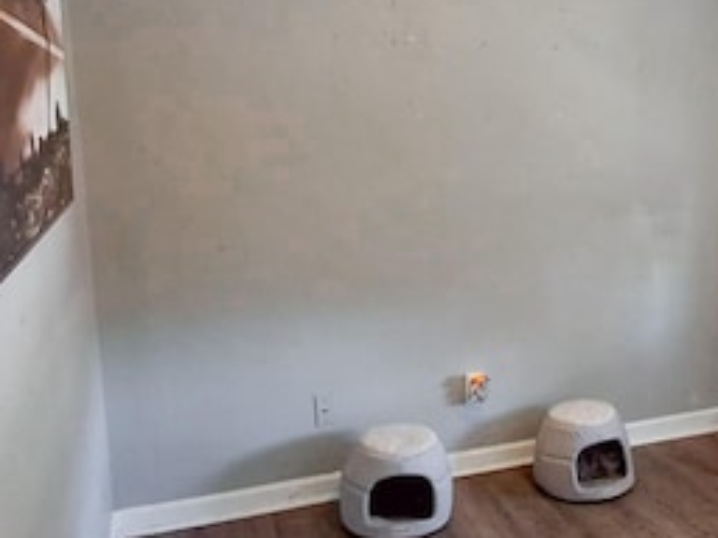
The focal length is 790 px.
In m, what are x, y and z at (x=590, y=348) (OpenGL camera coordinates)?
(0.98, -0.34, -3.17)

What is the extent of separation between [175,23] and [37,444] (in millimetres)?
1563

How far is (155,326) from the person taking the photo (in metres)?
2.80

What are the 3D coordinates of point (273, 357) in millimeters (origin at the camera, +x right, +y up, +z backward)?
(-270, -311, -2902)

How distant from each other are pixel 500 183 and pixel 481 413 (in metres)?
0.92

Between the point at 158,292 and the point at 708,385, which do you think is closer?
the point at 158,292

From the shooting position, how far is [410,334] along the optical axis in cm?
299

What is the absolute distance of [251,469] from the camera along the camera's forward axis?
2949 mm

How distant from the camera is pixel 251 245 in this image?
2.82 meters

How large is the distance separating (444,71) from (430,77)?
58 mm

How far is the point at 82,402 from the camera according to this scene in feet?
7.35

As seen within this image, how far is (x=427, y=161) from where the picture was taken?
288 cm

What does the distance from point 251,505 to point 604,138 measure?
1.93 meters

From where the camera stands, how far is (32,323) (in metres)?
1.53

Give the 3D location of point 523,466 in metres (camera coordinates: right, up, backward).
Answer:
(0.68, -0.80, -3.13)

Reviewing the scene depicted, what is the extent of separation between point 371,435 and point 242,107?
1191 mm

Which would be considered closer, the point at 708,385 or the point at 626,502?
the point at 626,502

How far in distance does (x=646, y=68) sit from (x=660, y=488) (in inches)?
65.9

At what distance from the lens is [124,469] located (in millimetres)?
2866

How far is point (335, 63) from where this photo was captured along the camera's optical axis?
2762mm
